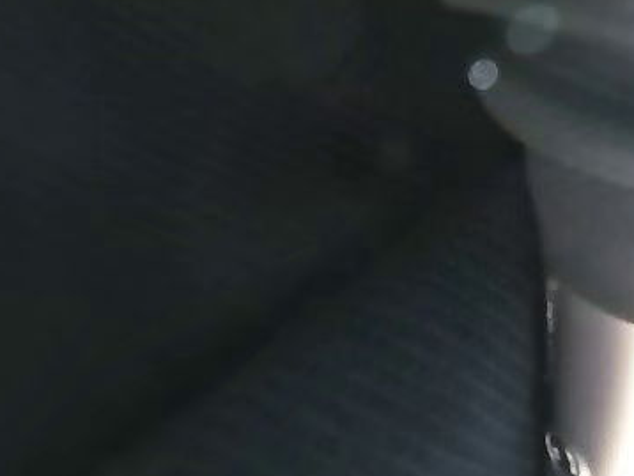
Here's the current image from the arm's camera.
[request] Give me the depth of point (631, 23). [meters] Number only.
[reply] 0.044
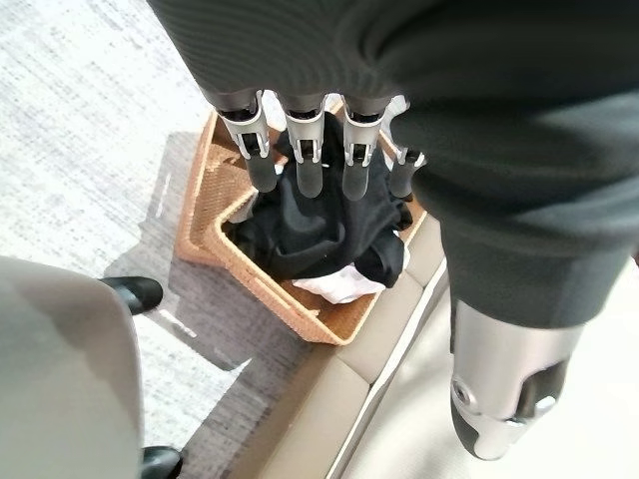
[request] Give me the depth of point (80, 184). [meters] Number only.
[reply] 0.531
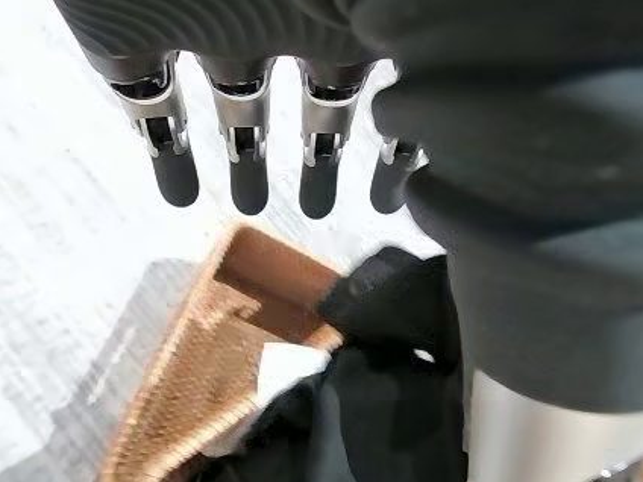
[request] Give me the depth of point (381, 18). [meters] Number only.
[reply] 0.064
